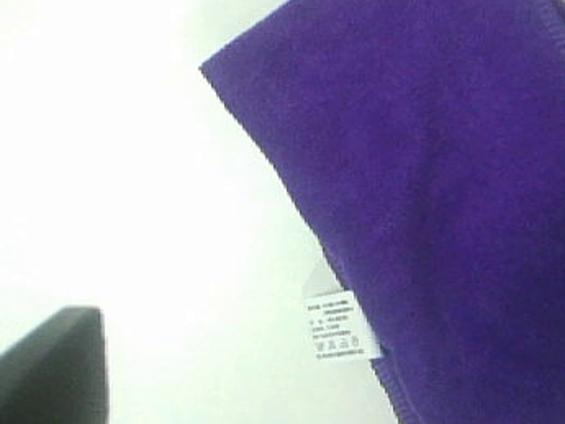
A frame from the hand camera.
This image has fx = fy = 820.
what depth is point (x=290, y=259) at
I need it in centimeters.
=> 29.9 centimetres
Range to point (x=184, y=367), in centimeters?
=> 31.0 centimetres
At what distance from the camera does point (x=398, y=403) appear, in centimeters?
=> 28.4 centimetres
